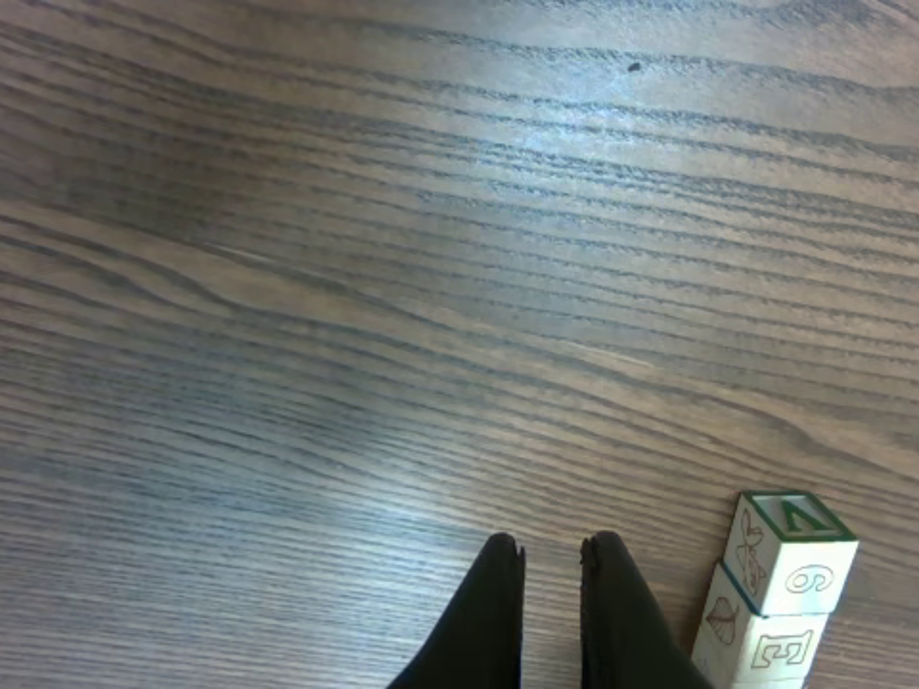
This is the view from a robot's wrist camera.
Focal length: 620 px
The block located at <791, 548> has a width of 4.4 cm.
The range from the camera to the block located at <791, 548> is 20.1 cm.
